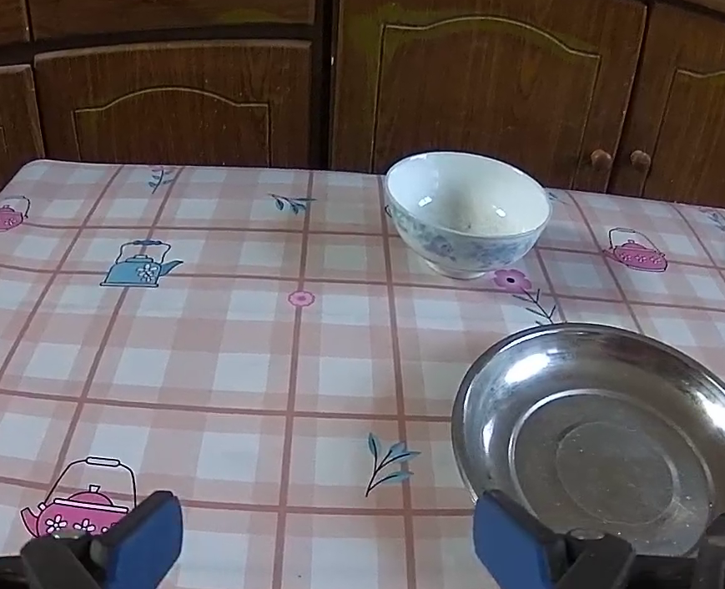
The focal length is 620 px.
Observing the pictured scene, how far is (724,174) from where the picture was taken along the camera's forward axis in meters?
0.764

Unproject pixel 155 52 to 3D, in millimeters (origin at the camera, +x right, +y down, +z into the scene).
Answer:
(-249, -303, 700)

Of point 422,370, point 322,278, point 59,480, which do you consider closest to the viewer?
point 59,480

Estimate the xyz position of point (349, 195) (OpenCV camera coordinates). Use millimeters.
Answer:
(-11, -93, 580)

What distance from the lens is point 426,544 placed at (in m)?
0.303

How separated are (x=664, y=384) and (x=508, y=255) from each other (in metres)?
0.144

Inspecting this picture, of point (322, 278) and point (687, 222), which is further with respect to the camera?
point (687, 222)

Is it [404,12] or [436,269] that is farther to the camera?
[404,12]

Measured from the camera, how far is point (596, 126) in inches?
29.10

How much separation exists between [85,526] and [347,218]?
346mm

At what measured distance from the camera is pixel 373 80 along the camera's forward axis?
72.0 cm

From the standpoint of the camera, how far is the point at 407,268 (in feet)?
1.622

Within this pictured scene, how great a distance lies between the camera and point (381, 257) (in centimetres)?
50.3

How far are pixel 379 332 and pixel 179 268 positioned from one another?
0.548ft

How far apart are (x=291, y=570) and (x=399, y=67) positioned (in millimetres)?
594

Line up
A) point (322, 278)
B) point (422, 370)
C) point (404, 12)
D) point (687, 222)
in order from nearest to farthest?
1. point (422, 370)
2. point (322, 278)
3. point (687, 222)
4. point (404, 12)

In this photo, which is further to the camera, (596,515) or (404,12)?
(404,12)

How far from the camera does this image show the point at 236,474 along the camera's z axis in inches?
13.04

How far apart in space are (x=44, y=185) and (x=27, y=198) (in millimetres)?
26

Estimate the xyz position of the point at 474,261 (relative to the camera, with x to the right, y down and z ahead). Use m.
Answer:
(0.080, -0.024, 0.445)

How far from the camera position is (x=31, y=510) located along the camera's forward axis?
29.3cm

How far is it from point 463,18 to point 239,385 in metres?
0.516

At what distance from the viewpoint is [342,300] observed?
1.500 feet
